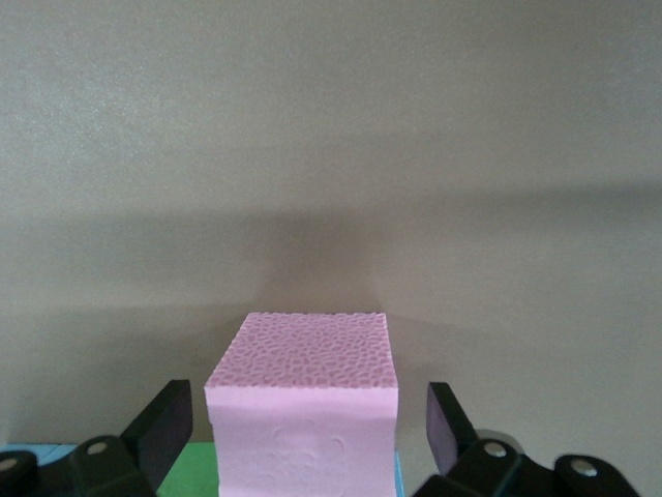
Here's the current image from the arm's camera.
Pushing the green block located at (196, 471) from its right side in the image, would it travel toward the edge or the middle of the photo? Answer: The edge.
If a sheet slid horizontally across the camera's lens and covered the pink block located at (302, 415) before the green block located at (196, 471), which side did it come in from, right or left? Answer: Right.
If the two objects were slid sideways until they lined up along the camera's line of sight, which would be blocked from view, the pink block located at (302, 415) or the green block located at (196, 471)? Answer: The green block.
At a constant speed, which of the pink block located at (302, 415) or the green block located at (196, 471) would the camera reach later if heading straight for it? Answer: The green block.
